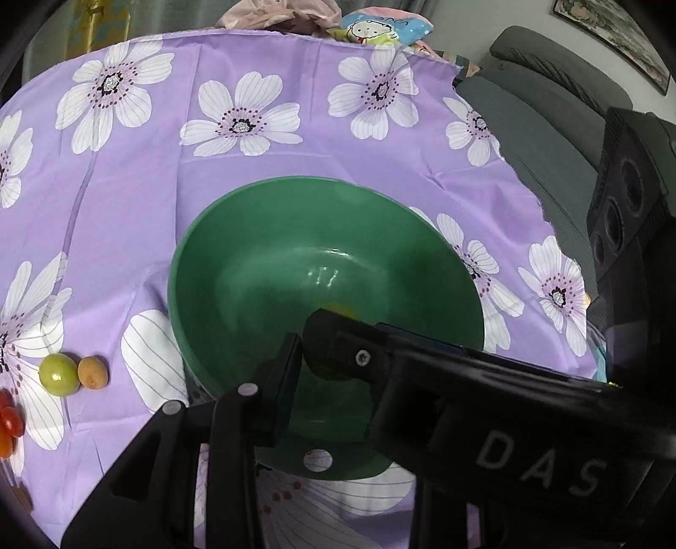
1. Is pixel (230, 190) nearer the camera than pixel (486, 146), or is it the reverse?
Pixel (230, 190) sits closer.
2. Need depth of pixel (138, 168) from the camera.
The depth is 26.7 centimetres.
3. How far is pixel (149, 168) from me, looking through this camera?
Depth: 27.1 centimetres.
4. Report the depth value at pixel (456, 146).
About 51.8 centimetres from the camera.
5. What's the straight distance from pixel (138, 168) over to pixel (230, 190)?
The distance is about 17.0 centimetres.
